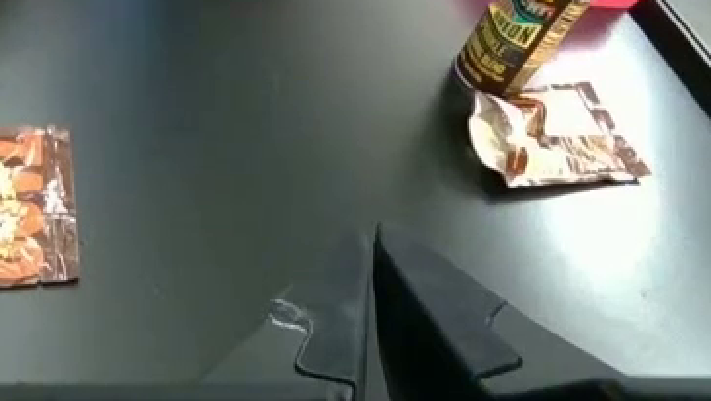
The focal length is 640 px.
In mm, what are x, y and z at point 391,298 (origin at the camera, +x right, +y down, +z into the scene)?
(5, 13, 91)

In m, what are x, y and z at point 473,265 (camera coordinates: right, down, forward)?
(0.060, 0.032, 0.333)

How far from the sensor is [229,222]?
11.59 inches

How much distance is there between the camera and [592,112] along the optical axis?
0.446 meters

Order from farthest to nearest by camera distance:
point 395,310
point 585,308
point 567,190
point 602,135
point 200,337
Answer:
point 602,135
point 567,190
point 585,308
point 200,337
point 395,310

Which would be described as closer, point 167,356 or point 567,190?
point 167,356

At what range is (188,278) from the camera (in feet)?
0.890

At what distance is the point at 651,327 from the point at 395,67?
0.207 meters

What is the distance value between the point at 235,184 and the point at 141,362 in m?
0.097

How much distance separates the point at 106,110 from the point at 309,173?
106 millimetres

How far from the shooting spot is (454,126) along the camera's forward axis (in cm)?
39.0

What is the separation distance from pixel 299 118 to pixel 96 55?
11.2cm

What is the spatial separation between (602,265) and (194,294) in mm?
228

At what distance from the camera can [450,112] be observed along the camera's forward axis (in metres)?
0.397

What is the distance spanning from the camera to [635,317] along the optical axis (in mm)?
352

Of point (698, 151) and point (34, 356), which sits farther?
point (698, 151)

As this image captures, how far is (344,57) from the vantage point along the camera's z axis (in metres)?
0.392

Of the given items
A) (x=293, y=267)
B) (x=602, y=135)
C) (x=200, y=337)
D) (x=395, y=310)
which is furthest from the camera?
(x=602, y=135)

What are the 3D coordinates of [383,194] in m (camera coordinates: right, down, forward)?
(0.014, -0.004, 0.338)

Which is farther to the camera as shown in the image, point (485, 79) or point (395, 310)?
point (485, 79)

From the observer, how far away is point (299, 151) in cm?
33.4

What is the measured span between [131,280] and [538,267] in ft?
0.682

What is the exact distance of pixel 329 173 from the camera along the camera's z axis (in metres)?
0.334
